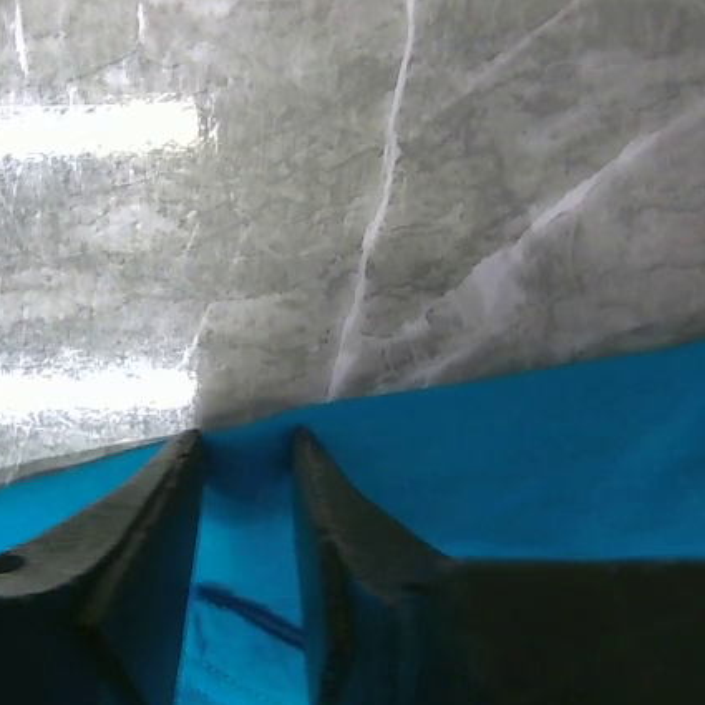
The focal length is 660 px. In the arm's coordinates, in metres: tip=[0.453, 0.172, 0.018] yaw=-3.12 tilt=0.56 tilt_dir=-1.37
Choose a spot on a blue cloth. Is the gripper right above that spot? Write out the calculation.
Blue cloth: at (651, 453)
Where the gripper would land: (246, 445)
Error right in the picture ≈ 0.087 m
Error up in the picture ≈ 0.003 m
Picture right, in the arm's axes = (cos(yaw), sin(yaw)) = (cos(-3.12), sin(-3.12)) = (-1.000, -0.022)
Picture up, in the arm's axes = (-sin(yaw), cos(yaw)) = (0.022, -1.000)
Move = error right × picture right + error up × picture up = 0.087 × (-1.000, -0.022) + 0.003 × (0.022, -1.000) = (-0.087, -0.005) m
Target = tip + move = (0.453, 0.172) + (-0.087, -0.005) = (0.366, 0.167) m
Distance to move = √((-0.087)² + (-0.005)²) = 0.087 m
Lined up (within 0.02 m)? 0.087 ≥ 0.02, so no
